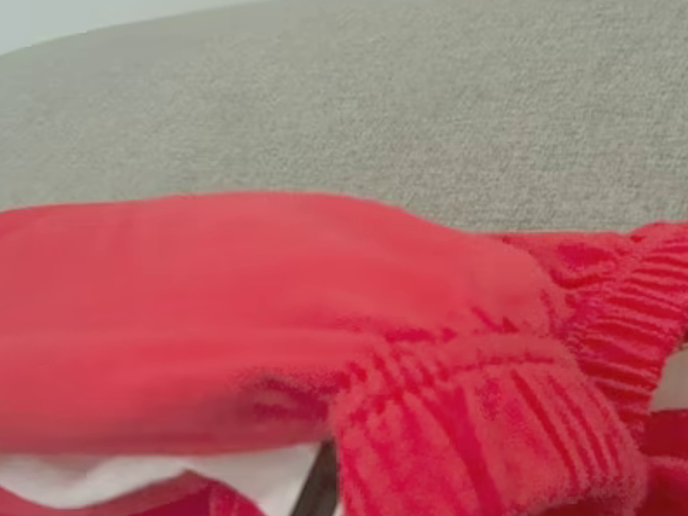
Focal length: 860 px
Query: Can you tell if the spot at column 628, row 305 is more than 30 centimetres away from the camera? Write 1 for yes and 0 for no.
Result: 0
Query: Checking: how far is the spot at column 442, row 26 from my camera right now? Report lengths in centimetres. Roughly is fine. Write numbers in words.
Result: thirty-one centimetres
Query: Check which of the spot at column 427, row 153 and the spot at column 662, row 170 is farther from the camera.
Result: the spot at column 427, row 153
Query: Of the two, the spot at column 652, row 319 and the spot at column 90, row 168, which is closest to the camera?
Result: the spot at column 652, row 319
